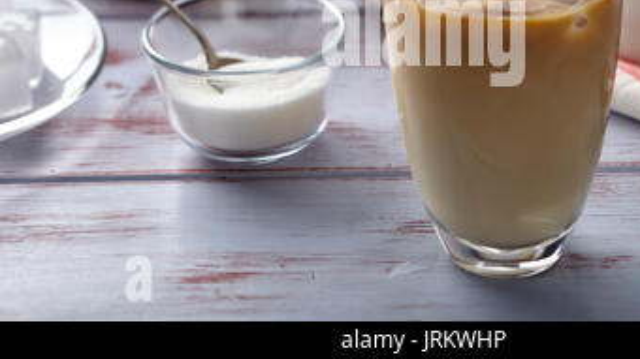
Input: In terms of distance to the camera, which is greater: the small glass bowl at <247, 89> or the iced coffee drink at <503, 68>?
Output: the small glass bowl
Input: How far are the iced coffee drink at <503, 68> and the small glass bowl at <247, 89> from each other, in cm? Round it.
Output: ~15cm
